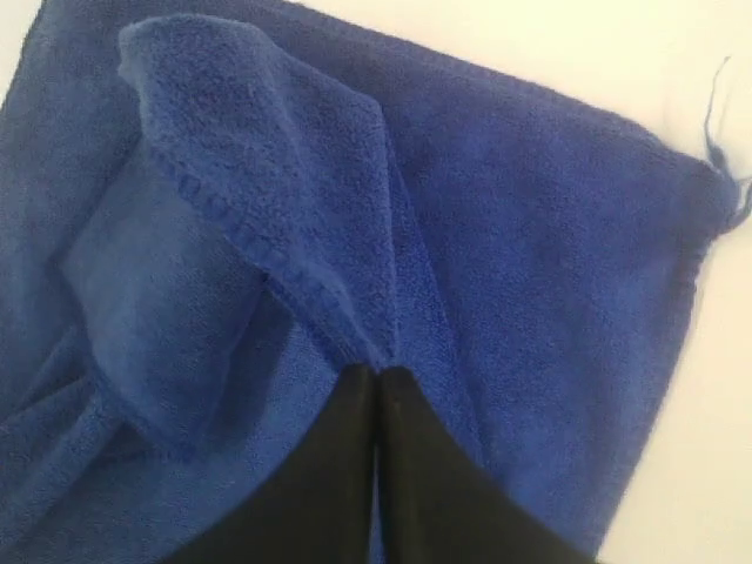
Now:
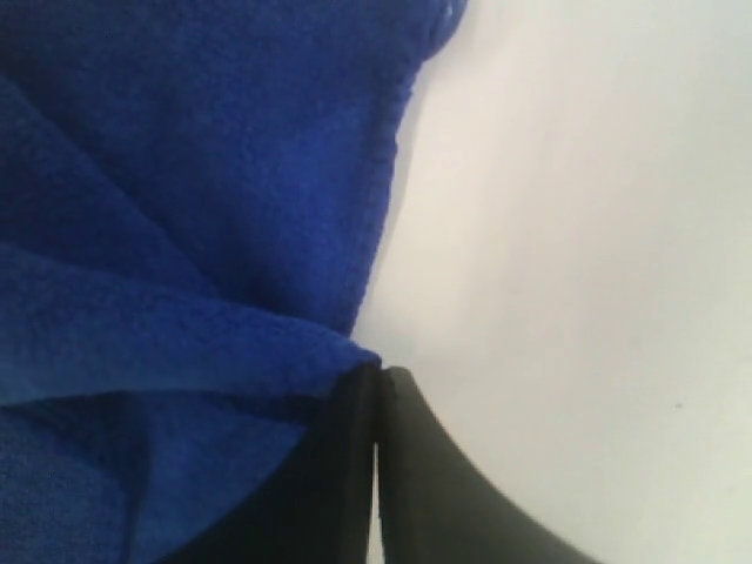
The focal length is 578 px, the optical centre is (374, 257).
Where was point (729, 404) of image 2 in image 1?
out of view
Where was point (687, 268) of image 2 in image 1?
out of view
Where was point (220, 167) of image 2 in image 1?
[574, 299]
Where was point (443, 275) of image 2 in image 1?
[735, 393]
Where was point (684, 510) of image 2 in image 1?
out of view
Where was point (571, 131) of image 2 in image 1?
out of view
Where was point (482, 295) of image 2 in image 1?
out of view
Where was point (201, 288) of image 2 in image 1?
[553, 376]
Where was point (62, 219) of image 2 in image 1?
[473, 321]
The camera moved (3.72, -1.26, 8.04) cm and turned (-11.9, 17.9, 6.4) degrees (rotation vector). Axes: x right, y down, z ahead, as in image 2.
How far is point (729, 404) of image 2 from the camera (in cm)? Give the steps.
In image 1: out of view, so can't triangulate
Depth: about 14.9 cm
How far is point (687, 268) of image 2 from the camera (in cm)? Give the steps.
In image 1: out of view, so can't triangulate
Depth: about 14.3 cm
